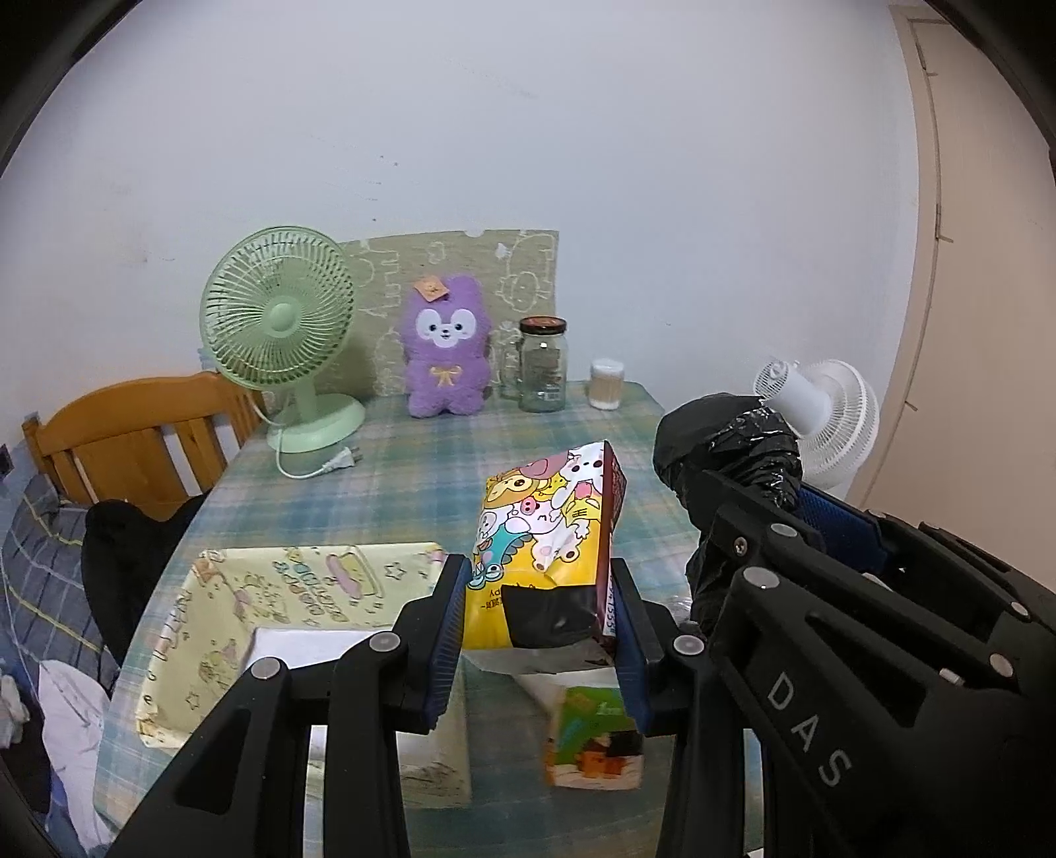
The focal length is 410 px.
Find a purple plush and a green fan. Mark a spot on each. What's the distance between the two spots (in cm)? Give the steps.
Purple plush: at (445, 332), depth ≈ 58.2 cm
Green fan: at (276, 302), depth ≈ 39.1 cm
Difference across the image ≈ 17.7 cm
Depth difference = 58.2 − 39.1 = 19.1 cm
Total distance = √(difference across the image² + depth difference²) = √(17.7² + 19.1²) = 26.0 cm
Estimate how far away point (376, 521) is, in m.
0.419
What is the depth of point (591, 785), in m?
0.184
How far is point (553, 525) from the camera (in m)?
0.118
